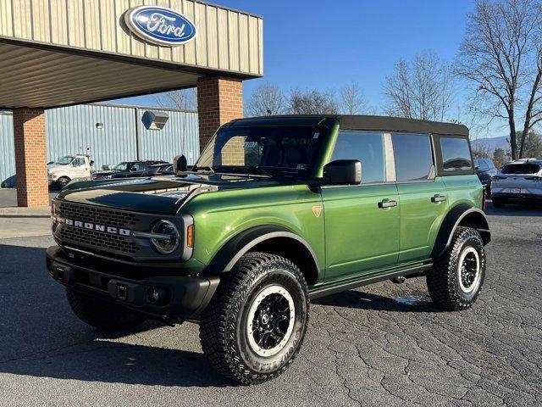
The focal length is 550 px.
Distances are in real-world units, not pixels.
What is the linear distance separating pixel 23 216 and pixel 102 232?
1212 centimetres

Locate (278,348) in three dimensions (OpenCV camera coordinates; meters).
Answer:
(0.05, 1.03, 3.89)

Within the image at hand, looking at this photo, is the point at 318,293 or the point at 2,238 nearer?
the point at 318,293

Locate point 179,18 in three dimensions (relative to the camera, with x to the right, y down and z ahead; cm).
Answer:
(-166, -337, 995)

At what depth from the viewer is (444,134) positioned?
580 centimetres

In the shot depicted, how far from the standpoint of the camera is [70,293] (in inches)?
183

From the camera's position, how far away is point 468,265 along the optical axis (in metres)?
5.80

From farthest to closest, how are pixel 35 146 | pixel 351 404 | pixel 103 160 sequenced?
1. pixel 103 160
2. pixel 35 146
3. pixel 351 404

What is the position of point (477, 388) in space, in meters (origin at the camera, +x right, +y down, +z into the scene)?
(1.40, 1.26, 3.71)

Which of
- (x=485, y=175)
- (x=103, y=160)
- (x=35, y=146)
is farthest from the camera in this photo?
(x=103, y=160)

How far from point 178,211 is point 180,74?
8.41 metres

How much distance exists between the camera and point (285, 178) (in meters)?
4.44

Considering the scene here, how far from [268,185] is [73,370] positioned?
196 centimetres

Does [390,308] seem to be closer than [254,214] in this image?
No

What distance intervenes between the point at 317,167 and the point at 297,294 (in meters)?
1.07

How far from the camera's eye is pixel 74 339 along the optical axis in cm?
468

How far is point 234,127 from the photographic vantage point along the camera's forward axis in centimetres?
536

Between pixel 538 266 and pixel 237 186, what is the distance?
5817mm

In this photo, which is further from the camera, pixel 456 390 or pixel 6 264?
pixel 6 264

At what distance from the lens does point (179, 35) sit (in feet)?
32.8

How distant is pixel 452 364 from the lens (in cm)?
414

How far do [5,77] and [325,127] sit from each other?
975 centimetres

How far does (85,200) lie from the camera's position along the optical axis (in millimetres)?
4039
